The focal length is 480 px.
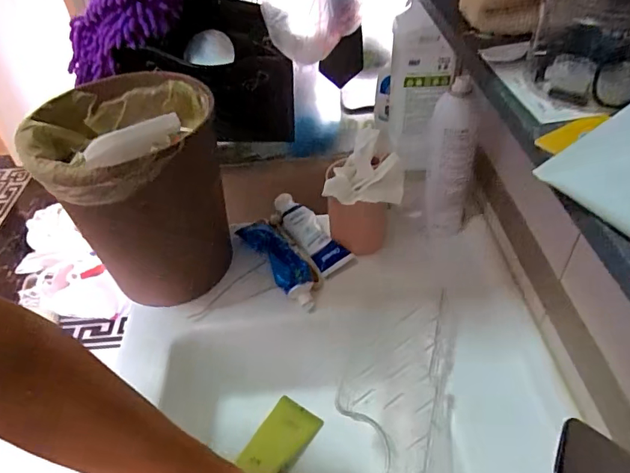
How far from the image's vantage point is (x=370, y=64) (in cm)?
73.5

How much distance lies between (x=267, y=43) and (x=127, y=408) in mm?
462

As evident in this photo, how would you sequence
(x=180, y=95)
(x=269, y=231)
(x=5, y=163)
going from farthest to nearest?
(x=5, y=163) > (x=269, y=231) > (x=180, y=95)

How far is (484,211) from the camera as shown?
0.67 meters

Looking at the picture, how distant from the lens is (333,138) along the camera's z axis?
2.772 feet

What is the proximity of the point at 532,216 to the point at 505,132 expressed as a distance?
0.11m

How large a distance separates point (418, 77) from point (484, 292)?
0.29 meters

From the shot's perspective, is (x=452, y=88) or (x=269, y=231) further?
(x=269, y=231)

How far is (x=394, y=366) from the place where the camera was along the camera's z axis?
0.55 m

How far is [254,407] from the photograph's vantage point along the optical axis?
2.188ft

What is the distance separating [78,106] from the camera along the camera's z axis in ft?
1.94

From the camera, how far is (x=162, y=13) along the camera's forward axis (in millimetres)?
599

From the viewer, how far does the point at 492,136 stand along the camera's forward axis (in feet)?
1.99

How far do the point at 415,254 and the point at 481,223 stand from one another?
0.352 ft

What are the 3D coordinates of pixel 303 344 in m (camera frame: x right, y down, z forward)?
(-0.015, 0.145, 0.644)

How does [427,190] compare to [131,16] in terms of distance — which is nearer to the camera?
[131,16]

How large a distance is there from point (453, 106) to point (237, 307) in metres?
0.38

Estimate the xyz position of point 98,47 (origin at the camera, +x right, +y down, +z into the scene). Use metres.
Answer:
(-0.273, -0.239, 0.606)

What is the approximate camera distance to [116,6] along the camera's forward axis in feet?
1.93

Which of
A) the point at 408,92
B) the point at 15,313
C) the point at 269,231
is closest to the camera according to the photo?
the point at 15,313

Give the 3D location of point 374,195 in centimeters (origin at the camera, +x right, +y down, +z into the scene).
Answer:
(7.1, -4.9, 57.2)

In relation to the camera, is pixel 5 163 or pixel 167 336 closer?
pixel 167 336

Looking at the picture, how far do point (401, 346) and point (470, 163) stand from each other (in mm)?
262
